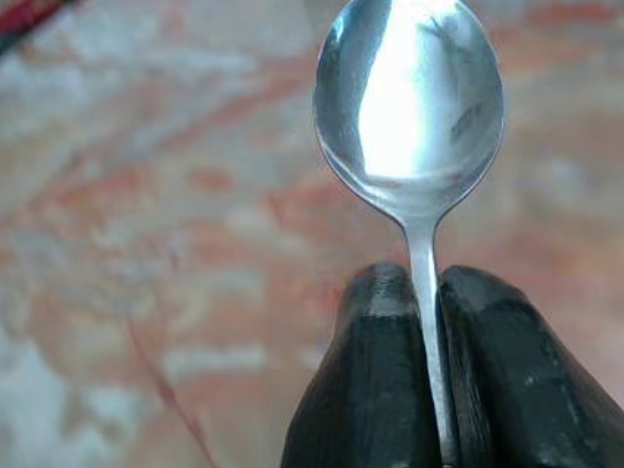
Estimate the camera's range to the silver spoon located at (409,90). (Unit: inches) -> Roughly 5 in from the viewpoint.
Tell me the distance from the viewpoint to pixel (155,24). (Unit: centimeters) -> Looks like 55 cm.
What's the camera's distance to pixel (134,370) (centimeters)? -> It's about 21 cm away.
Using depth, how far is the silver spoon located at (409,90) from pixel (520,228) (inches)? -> Roughly 5 in.
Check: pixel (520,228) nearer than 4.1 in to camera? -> No.
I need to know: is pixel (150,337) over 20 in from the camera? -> No.
